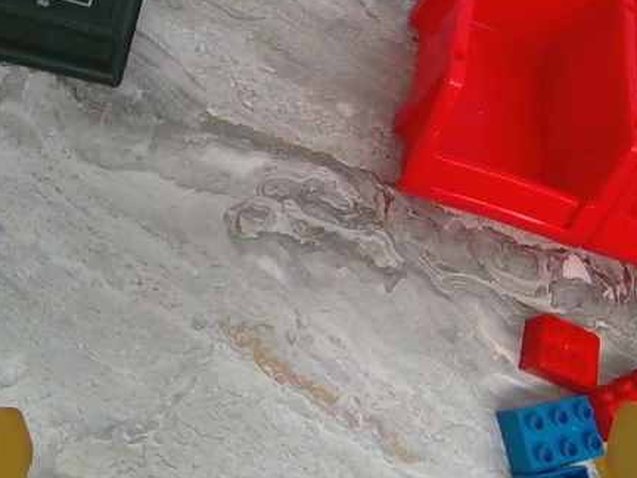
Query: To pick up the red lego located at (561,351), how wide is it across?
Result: ~4.4 centimeters
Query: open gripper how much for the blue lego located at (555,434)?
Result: ~3.1 centimeters
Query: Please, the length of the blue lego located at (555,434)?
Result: ~5.1 centimeters
